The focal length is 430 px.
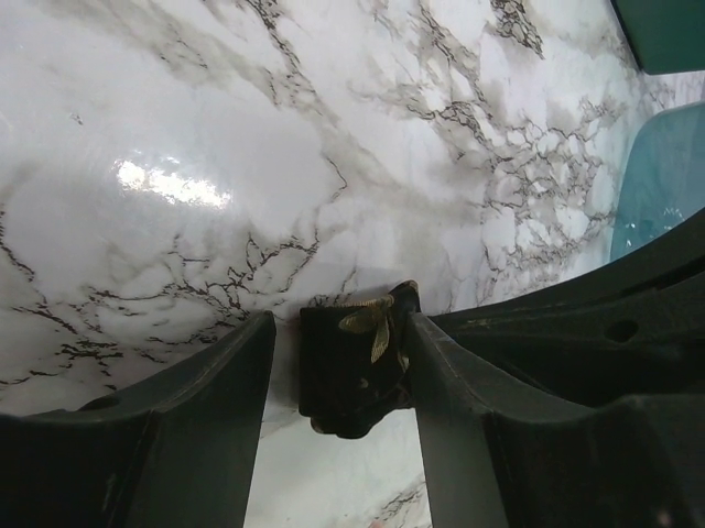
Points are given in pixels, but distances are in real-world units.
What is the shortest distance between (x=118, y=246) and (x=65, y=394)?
4.1 centimetres

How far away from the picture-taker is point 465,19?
213 millimetres

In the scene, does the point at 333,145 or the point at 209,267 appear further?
the point at 333,145

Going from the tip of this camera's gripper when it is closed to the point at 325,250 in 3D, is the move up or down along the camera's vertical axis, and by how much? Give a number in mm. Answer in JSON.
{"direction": "up", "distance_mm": 26}

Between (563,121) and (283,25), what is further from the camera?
(563,121)

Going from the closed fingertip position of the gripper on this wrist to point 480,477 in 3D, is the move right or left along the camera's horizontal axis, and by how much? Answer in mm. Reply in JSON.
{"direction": "right", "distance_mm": 25}

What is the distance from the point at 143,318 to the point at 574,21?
33.9 cm

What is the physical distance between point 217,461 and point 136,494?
0.107ft

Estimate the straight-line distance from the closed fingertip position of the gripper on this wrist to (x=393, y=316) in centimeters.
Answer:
2.9

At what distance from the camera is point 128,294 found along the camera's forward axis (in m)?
0.120

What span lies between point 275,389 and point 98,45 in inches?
4.73

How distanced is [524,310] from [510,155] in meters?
0.139

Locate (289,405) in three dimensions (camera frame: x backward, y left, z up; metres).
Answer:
(-0.167, 0.026, -0.053)

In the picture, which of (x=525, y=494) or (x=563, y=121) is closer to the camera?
(x=525, y=494)

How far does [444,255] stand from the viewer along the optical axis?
0.227 metres

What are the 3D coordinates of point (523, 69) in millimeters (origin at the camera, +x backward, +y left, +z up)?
(-261, -103, 122)

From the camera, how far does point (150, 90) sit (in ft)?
0.384

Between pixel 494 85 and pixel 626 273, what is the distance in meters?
0.142

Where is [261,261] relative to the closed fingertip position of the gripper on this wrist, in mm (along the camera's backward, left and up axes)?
(0, 26, 22)

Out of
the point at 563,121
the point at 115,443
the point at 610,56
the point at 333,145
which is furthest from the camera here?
the point at 610,56

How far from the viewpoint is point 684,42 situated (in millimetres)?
367

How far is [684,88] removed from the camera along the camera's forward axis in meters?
0.574

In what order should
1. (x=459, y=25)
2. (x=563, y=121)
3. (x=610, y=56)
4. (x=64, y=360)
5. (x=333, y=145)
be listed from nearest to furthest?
(x=64, y=360)
(x=333, y=145)
(x=459, y=25)
(x=563, y=121)
(x=610, y=56)

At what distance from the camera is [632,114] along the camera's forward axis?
1.401 feet

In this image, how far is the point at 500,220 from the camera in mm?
264

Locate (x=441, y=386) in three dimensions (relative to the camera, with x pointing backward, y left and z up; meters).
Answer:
(-0.092, -0.018, -0.025)

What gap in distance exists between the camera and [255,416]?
124 millimetres
